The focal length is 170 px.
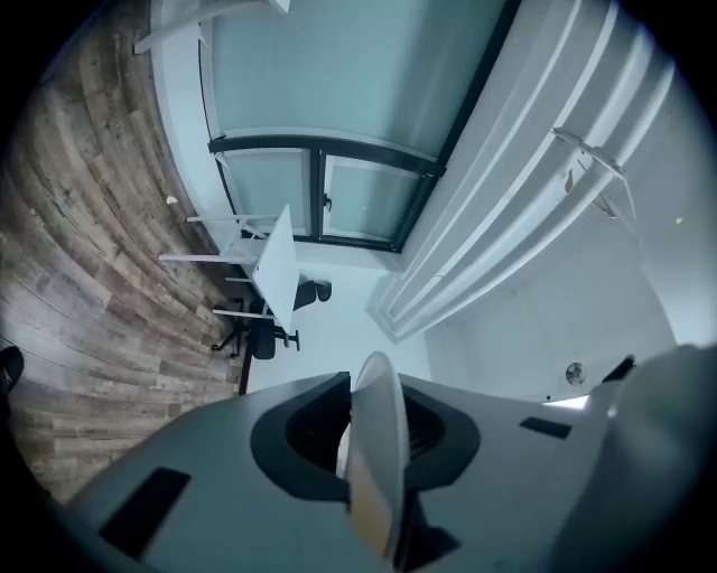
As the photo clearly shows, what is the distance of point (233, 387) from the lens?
4.778ft

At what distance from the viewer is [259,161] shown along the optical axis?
96.4cm

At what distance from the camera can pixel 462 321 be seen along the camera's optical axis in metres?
2.444

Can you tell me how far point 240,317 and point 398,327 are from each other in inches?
72.61

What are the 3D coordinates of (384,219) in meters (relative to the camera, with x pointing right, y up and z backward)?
(0.226, 0.618, -1.466)

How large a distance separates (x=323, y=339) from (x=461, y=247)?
1.764 meters

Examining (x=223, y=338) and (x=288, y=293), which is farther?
(x=223, y=338)

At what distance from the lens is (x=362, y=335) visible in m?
2.146

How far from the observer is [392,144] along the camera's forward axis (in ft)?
2.986

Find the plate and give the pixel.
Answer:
[379, 438]

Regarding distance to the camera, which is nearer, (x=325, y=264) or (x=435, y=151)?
(x=435, y=151)

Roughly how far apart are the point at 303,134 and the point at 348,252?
1029mm

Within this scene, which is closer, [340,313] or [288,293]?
[288,293]

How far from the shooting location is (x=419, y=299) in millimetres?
1829

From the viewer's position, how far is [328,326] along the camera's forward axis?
83.22 inches

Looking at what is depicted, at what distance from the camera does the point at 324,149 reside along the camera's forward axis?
877 millimetres

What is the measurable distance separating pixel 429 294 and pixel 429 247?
17.35 inches

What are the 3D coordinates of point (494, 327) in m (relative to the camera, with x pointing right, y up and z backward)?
(1.742, -0.517, -1.822)
